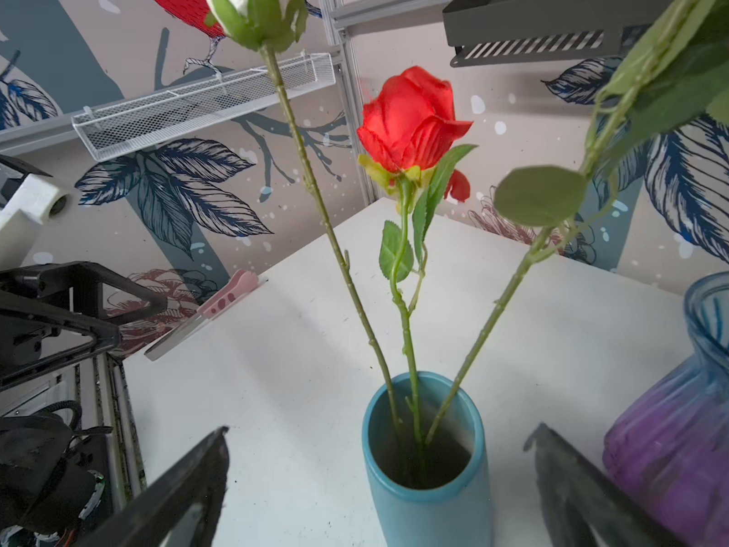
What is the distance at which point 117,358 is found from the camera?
0.677 metres

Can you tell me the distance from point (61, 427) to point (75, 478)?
0.222ft

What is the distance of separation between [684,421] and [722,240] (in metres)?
0.346

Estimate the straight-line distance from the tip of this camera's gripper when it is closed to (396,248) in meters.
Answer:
0.120

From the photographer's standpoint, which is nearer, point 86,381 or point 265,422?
point 265,422

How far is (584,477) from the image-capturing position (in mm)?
70

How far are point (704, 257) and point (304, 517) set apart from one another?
0.628 meters

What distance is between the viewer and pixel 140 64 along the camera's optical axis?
552mm

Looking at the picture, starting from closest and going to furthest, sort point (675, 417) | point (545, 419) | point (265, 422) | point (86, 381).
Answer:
1. point (675, 417)
2. point (545, 419)
3. point (265, 422)
4. point (86, 381)

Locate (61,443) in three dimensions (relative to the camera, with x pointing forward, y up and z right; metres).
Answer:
(0.377, -0.183, -0.347)

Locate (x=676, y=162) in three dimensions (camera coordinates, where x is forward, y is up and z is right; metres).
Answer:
(0.393, 0.142, 0.429)

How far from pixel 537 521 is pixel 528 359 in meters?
0.183

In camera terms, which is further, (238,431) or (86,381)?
(86,381)

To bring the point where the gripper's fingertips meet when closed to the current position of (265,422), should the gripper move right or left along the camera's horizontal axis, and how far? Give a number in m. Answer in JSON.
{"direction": "left", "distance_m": 0.144}

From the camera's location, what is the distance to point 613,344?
410mm

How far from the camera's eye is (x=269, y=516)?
0.363m

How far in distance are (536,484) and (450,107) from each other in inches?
14.17

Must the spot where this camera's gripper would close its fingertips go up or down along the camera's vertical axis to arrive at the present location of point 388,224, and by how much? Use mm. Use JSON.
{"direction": "up", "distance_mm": 80}

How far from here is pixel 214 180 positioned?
686 millimetres

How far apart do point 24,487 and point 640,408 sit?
601mm

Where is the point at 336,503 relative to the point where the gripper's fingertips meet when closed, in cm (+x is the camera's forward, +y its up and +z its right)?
(26.0, -19.5, -3.6)

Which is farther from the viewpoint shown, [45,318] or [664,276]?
[664,276]

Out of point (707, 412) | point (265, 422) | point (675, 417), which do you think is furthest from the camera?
point (265, 422)

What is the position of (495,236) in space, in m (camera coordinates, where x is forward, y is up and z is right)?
(0.652, 0.076, 0.285)

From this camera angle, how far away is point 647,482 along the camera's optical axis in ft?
0.848

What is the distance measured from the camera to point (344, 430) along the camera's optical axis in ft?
1.358

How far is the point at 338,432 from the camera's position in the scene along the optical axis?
16.32 inches
